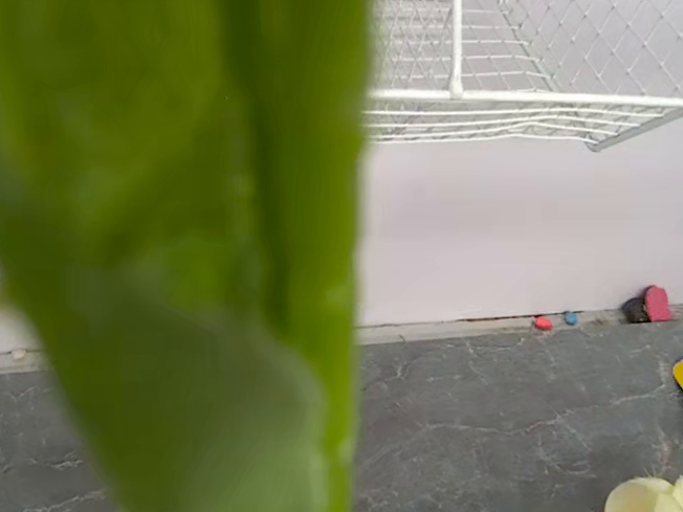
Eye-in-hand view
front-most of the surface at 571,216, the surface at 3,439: the surface at 3,439
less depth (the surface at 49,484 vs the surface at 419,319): the surface at 49,484
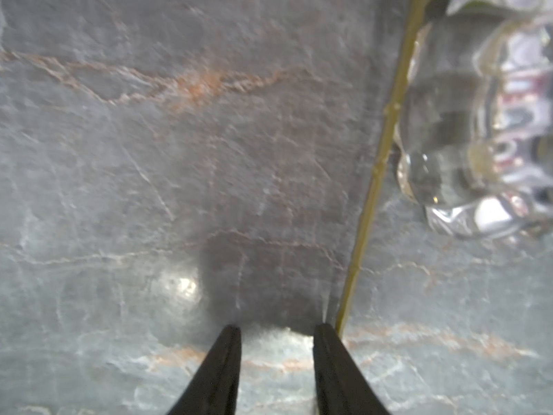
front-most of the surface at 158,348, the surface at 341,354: the surface at 341,354
